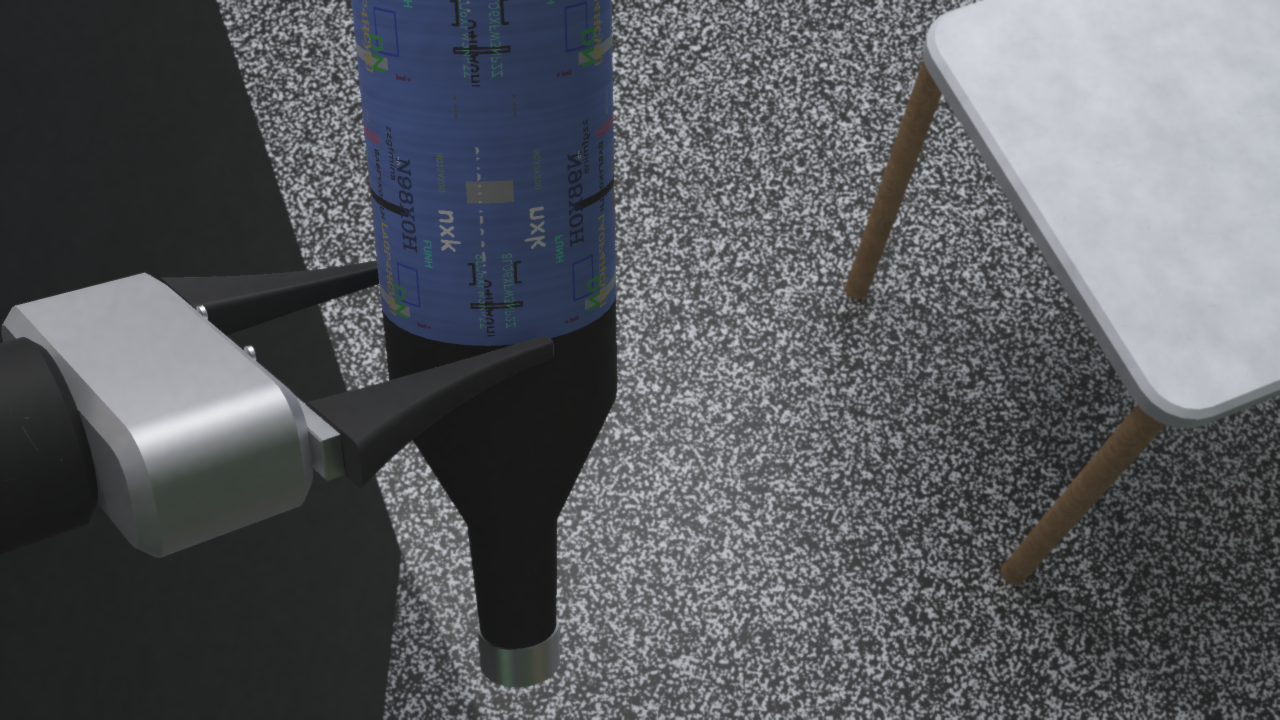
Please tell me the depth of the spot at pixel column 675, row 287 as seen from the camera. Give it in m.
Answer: 1.680 m
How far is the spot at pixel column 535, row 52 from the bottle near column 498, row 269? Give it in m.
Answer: 0.065 m
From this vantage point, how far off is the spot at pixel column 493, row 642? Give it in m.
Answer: 0.512 m
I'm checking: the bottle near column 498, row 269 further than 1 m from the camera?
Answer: no
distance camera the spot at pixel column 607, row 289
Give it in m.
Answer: 0.446 m
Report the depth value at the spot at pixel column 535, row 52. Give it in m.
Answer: 0.391 m
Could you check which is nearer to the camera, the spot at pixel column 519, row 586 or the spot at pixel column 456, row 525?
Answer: the spot at pixel column 519, row 586
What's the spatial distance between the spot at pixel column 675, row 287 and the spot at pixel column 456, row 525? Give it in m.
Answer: 0.387 m
